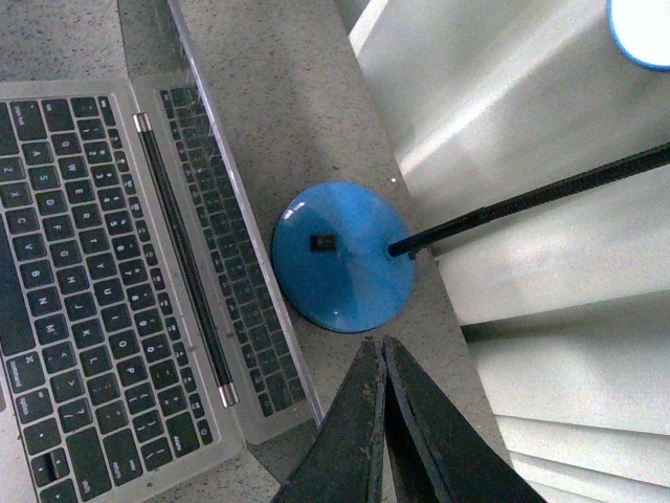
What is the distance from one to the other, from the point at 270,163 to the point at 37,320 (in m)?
0.212

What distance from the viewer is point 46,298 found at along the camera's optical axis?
0.267 metres

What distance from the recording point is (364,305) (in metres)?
0.358

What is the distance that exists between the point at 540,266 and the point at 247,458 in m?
0.262

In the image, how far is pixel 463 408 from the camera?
39.2 centimetres

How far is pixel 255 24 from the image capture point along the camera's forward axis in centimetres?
41.1

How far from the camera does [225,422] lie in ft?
0.960

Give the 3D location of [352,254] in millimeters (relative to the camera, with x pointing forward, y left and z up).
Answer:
(356, -14, 2)

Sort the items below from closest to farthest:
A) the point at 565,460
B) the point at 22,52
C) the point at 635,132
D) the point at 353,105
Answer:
the point at 635,132, the point at 22,52, the point at 565,460, the point at 353,105

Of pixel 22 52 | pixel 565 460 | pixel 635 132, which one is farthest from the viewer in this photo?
pixel 565 460

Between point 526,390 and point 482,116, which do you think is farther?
point 526,390

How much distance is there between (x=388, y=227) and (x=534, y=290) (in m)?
0.133

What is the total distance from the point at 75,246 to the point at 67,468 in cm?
13.9

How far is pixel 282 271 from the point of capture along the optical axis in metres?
0.341

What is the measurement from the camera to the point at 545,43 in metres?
0.282

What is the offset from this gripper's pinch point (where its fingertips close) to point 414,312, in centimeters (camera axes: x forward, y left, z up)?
(29.6, -6.7, -3.1)

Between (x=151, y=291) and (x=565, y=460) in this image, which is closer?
(x=151, y=291)

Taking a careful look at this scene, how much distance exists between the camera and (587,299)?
301mm

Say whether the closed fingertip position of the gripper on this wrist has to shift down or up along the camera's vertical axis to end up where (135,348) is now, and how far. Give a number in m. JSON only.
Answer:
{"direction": "down", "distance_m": 0.040}

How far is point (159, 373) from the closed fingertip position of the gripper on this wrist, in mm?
230

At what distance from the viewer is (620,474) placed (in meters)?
0.301

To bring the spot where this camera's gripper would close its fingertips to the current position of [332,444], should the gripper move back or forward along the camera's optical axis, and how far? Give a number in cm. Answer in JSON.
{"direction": "back", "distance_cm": 3.6}

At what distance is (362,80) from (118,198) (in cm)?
28.3

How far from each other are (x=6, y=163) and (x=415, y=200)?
0.349 m

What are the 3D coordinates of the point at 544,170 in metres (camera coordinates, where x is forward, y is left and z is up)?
(0.328, -0.166, 0.068)

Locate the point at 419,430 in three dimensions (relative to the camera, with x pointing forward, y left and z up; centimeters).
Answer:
(7.1, -1.4, -3.0)
